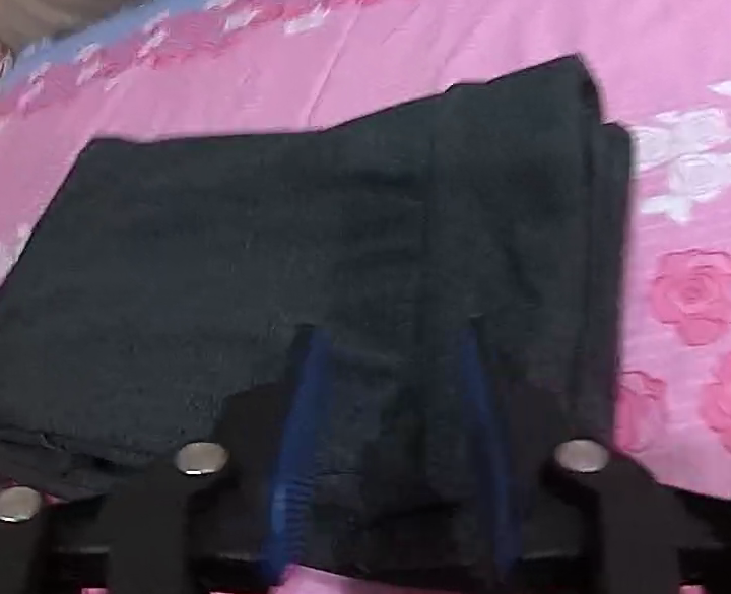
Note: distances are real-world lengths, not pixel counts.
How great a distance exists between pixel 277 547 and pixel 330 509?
0.327ft

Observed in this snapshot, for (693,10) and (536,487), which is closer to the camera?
(536,487)

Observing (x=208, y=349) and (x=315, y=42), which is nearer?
(x=208, y=349)

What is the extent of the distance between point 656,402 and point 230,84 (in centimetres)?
34.3

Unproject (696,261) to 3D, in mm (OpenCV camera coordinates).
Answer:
(111, -8, 191)

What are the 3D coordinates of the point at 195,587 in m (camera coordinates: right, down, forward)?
(-0.019, 0.034, 0.065)

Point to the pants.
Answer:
[274,249]

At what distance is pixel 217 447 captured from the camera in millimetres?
84

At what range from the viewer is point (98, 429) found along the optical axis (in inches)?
8.20

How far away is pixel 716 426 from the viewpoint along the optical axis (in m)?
0.157

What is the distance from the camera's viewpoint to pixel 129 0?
65.9cm

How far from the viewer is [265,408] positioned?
0.312 feet

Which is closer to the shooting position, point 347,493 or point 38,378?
point 347,493

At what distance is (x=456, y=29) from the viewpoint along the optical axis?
0.339 metres

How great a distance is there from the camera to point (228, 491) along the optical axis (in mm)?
80

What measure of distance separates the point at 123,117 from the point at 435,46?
0.831 ft

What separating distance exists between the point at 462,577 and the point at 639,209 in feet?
0.471

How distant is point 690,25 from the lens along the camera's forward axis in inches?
10.29
